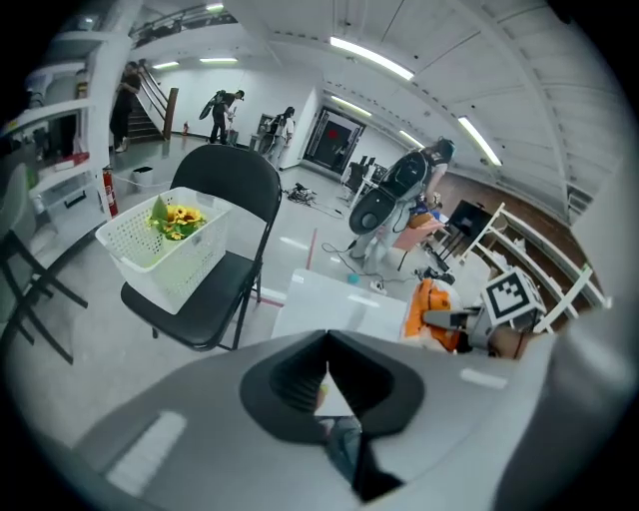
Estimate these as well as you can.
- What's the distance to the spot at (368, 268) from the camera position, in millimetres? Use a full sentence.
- The spot at (368, 268) sits 1601 millimetres from the camera.
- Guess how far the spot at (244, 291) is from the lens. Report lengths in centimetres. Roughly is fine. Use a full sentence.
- The spot at (244, 291) lies at roughly 49 centimetres from the camera.
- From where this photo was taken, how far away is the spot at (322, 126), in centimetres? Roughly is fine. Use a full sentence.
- The spot at (322, 126) lies at roughly 482 centimetres from the camera.
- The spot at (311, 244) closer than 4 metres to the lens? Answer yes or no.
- yes
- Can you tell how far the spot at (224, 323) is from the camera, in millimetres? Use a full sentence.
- The spot at (224, 323) sits 375 millimetres from the camera.
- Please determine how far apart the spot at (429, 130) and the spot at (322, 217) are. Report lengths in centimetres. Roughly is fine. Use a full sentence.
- A string stretched from the spot at (429, 130) to the spot at (322, 217) would measure 405 centimetres.
